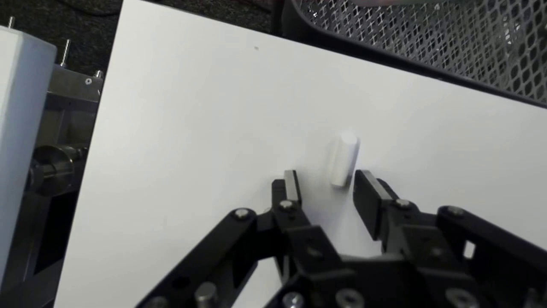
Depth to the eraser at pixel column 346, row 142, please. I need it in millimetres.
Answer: 169
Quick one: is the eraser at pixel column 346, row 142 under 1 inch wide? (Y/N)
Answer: Y
